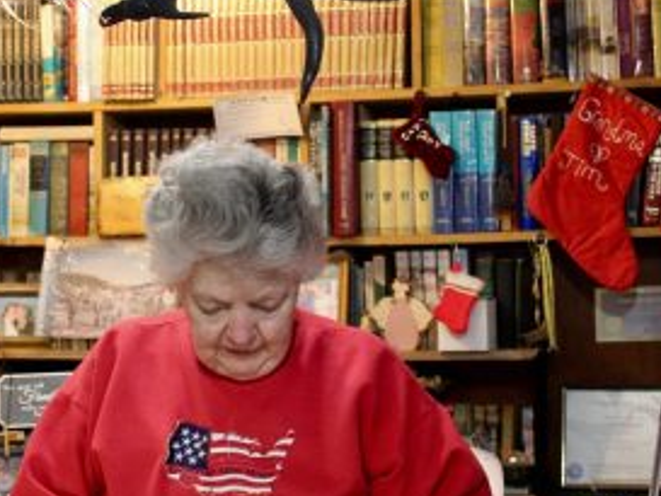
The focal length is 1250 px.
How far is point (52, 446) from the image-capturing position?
1873 millimetres

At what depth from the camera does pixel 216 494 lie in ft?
5.73

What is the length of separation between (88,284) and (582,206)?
155cm

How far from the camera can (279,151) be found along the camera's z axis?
3.91 metres

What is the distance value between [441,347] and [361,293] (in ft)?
1.05

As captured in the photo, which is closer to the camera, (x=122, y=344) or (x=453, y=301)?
(x=122, y=344)

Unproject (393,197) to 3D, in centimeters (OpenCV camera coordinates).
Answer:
(19, -16, 385)

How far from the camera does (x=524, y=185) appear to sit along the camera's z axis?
380 centimetres

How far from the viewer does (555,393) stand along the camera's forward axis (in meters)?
3.84

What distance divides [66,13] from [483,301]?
1.62 metres

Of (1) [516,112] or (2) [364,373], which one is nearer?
(2) [364,373]

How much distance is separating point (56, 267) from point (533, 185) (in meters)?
1.51

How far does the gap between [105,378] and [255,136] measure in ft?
6.76

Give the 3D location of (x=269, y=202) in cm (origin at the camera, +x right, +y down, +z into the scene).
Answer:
(-9, -6, 177)

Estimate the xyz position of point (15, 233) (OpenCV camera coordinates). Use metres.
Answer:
(-1.02, -0.05, 4.06)

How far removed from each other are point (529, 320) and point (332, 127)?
2.77 feet

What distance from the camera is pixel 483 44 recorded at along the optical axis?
12.6 ft

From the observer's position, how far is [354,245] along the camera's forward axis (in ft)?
12.6

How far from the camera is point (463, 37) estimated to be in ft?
12.7

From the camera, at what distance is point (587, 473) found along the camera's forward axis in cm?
372
